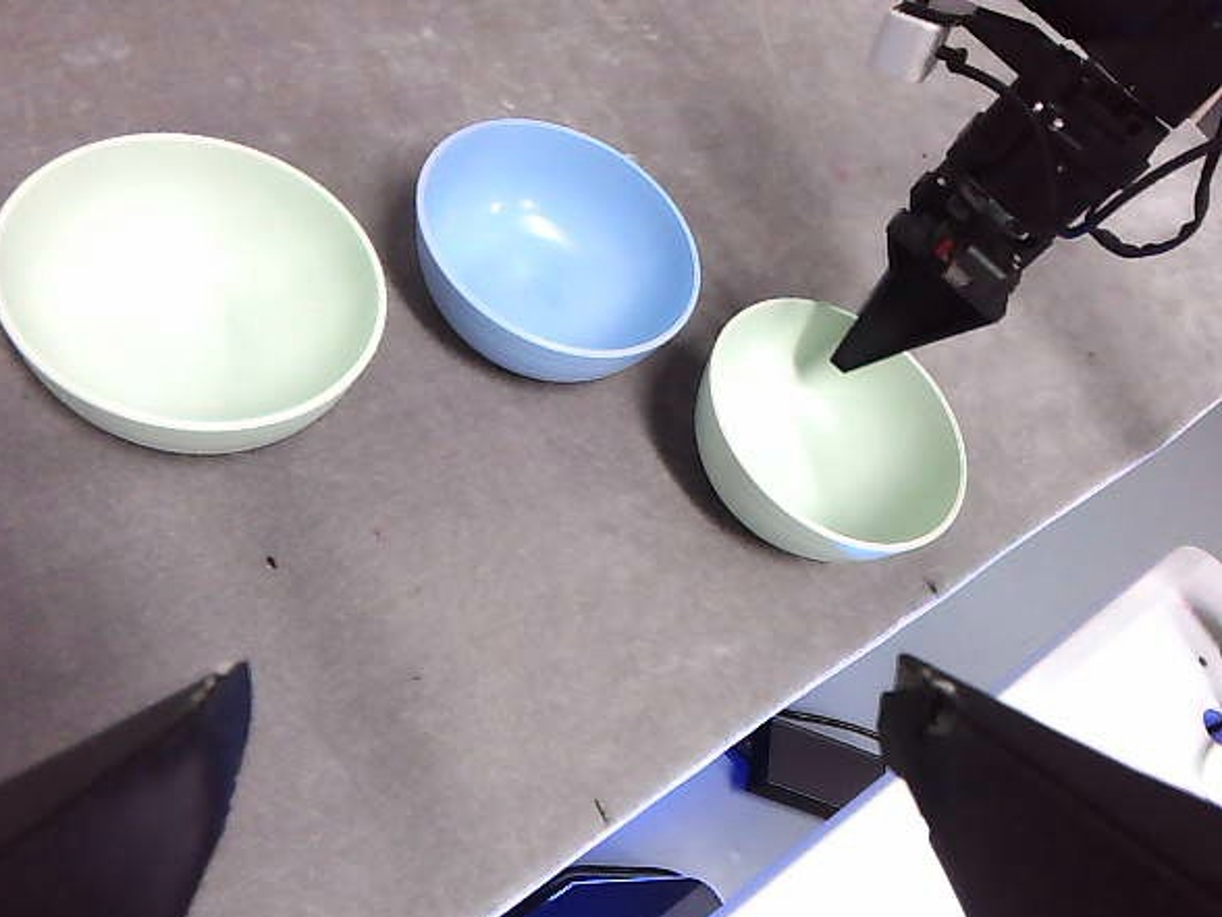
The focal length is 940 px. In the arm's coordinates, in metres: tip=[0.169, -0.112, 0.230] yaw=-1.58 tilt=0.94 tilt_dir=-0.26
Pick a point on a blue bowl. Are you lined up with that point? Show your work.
Blue bowl: at (560, 258)
Spot straight below the gripper: (354, 913)
Offset right in the picture ~ 0.067 m
Offset up in the picture ~ 0.314 m
Picture right, in the arm's axes = (cos(yaw), sin(yaw)) = (cos(-1.58), sin(-1.58)) = (-0.009, -1.000)
Picture up, in the arm's axes = (-sin(yaw), cos(yaw)) = (1.000, -0.009)
Move = offset right * picture right + offset up * picture up = 0.067 * (-0.009, -1.000) + 0.314 * (1.000, -0.009) = (0.313, -0.070) m
Goal = tip + move = (0.169, -0.112) + (0.313, -0.070) = (0.482, -0.182) m
Distance to move = sqrt(0.313**2 + (-0.070)**2) = 0.321 m
Lined up (within 0.02 m)? 0.321 >= 0.02, so no
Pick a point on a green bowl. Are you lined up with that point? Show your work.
Green bowl: at (840, 466)
Spot straight below the gripper: (354, 913)
Offset right in the picture ~ 0.224 m
Offset up in the picture ~ 0.223 m
Picture right, in the arm's axes = (cos(yaw), sin(yaw)) = (cos(-1.58), sin(-1.58)) = (-0.009, -1.000)
Picture up, in the arm's axes = (-sin(yaw), cos(yaw)) = (1.000, -0.009)
Move = offset right * picture right + offset up * picture up = 0.224 * (-0.009, -1.000) + 0.223 * (1.000, -0.009) = (0.221, -0.226) m
Goal = tip + move = (0.169, -0.112) + (0.221, -0.226) = (0.390, -0.338) m
Distance to move = sqrt(0.221**2 + (-0.226)**2) = 0.316 m
Lined up (within 0.02 m)? 0.316 >= 0.02, so no
